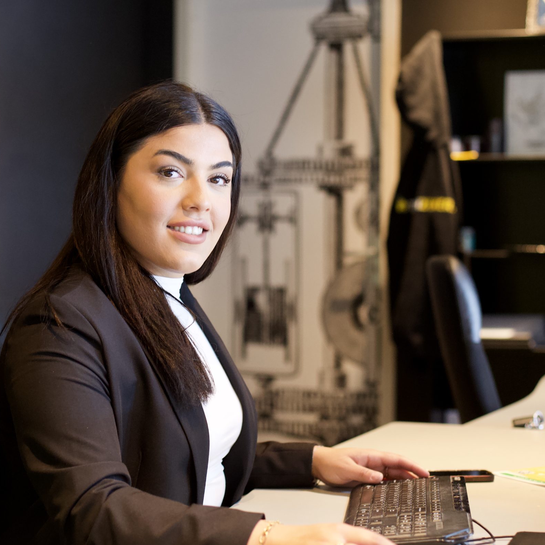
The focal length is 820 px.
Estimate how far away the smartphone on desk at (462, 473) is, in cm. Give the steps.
Edges: (430, 476), (493, 474)
True size ≈ 11.8 cm
Size in the image = sqrt((493 - 430)^2 + (476 - 474)^2) = 63 px
Distance = focal length * true size / size in the image = 820 * 11.8 / 63 = 153.6 cm
